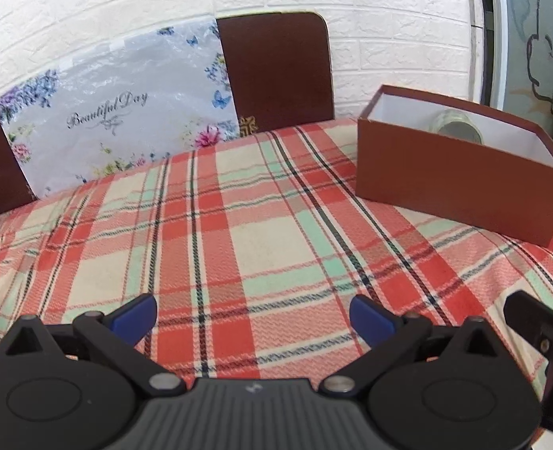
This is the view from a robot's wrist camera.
In camera coordinates, the point at <391, 288> has a depth of 10.1 inches.
In camera coordinates, the point at <272, 79> has a depth of 20.6 inches.
In camera coordinates, the point at <247, 32> has a depth of 18.2 inches.
In camera coordinates, the point at <134, 135> has a depth of 19.9 inches.
In camera coordinates, the point at <316, 187> has a depth of 15.8 inches.
